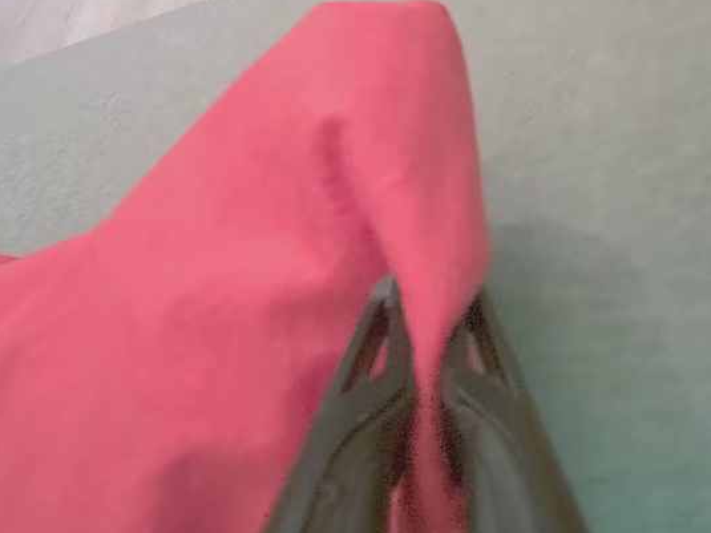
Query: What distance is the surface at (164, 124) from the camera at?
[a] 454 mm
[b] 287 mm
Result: [b] 287 mm
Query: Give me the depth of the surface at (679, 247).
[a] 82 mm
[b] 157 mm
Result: [b] 157 mm
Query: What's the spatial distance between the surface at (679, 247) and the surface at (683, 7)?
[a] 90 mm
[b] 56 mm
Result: [a] 90 mm
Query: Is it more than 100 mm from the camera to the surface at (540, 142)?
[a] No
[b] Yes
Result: [b] Yes
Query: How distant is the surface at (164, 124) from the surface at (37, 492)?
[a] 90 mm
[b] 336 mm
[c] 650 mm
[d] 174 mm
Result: [d] 174 mm
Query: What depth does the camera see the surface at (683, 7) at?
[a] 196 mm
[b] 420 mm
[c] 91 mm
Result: [a] 196 mm
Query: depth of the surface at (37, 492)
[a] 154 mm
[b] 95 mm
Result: [a] 154 mm
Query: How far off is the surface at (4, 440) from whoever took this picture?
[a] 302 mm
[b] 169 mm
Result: [b] 169 mm
